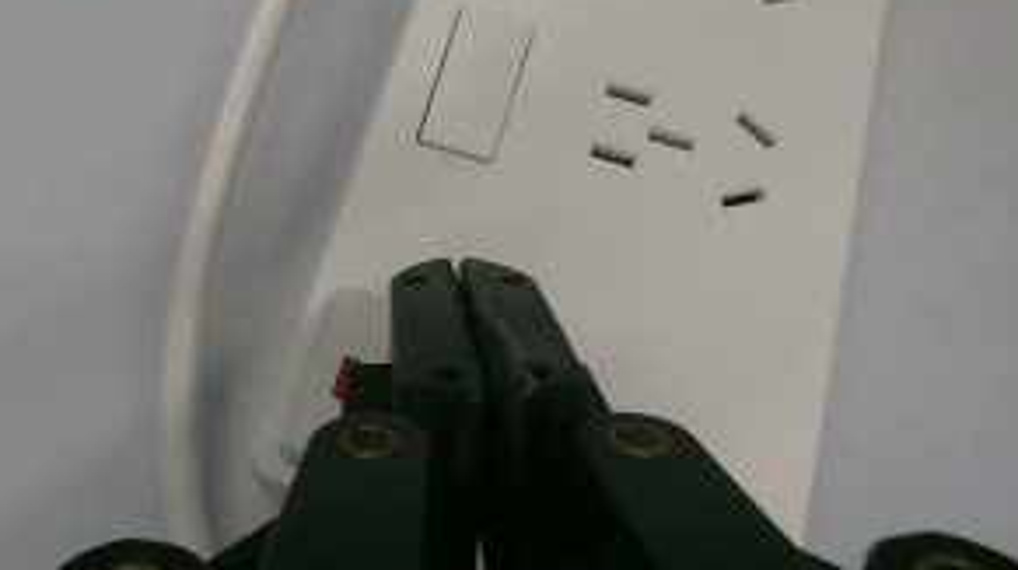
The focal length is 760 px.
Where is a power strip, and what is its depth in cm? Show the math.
Pixel: (613, 141)
Endpoints: (359, 160), (848, 230)
Size in pixels = √((848 − 359)² + (230 − 160)²) = 494 px
Real size ≈ 8.3 cm
Depth = focal length × real size ÷ size in pixels = 760 × 8.3 ÷ 494 = 12.8 cm
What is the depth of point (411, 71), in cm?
13.3
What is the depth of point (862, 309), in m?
0.149
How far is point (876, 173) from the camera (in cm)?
15.7
